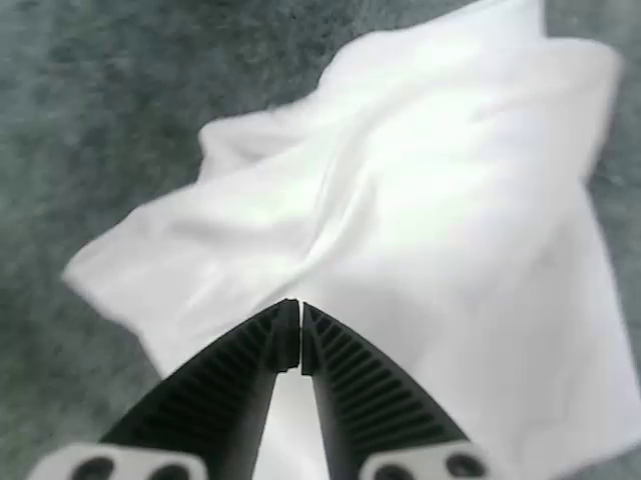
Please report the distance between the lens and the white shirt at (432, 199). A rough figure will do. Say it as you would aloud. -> Fifteen centimetres
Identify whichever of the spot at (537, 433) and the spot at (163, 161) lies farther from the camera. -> The spot at (537, 433)
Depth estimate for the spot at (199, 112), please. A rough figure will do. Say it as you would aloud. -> Fifteen centimetres
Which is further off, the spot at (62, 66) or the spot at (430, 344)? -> The spot at (430, 344)
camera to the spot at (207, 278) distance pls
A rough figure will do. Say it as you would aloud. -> Sixteen centimetres
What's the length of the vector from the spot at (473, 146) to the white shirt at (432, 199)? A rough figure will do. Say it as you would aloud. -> Two centimetres
